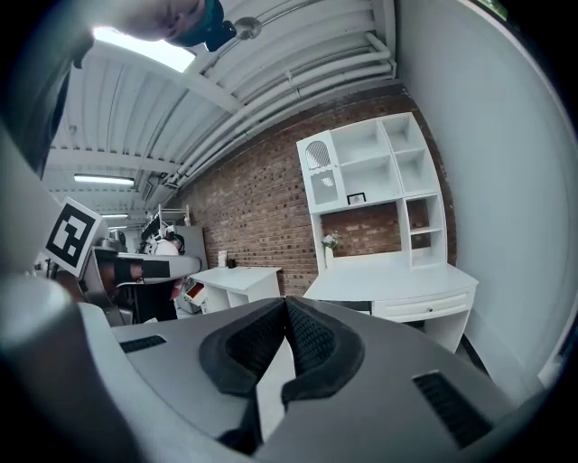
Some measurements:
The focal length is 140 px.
Tell me the distance between the camera and the spot at pixel (313, 212). I need it in millimetres. Use a full sentence.
The camera sees the spot at pixel (313, 212) at a depth of 1041 millimetres.

Would the spot at pixel (399, 231) be more than 400 millimetres from the camera in this shot? True or false?
true

Which would the camera see as farther away: the spot at pixel (305, 159) or the spot at pixel (276, 182)? Use a full sentence.
Looking at the spot at pixel (305, 159) and the spot at pixel (276, 182), the one further back is the spot at pixel (276, 182).

In this picture, how far from the camera is the spot at pixel (333, 214)? I need it in millimetres. Use a full sentence.
In this image, the depth of the spot at pixel (333, 214) is roughly 1273 millimetres.

What distance is the spot at pixel (249, 276) from the camera at? I need it in millimetres. Use a full sentence.
From the lens, the spot at pixel (249, 276) is about 1361 millimetres away.

